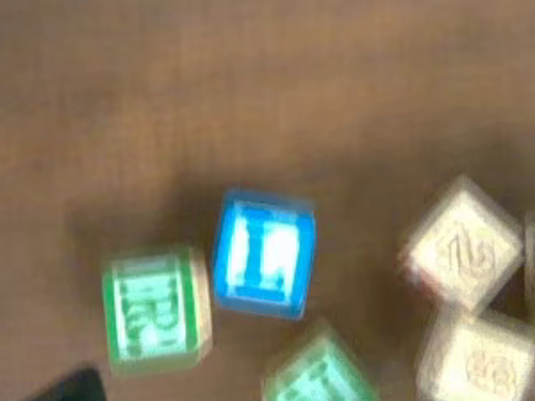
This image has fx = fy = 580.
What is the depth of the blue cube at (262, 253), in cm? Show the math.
True size ≈ 3.4 cm
Opposite edges: (216, 246), (313, 262)
Apparent size = √((313 - 216)² + (262 - 246)²) = 98 px
Depth = focal length · true size / apparent size = 580 · 3.4 / 98 = 20.1 cm
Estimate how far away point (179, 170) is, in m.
0.233
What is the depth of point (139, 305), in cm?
19.5
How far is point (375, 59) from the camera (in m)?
0.244
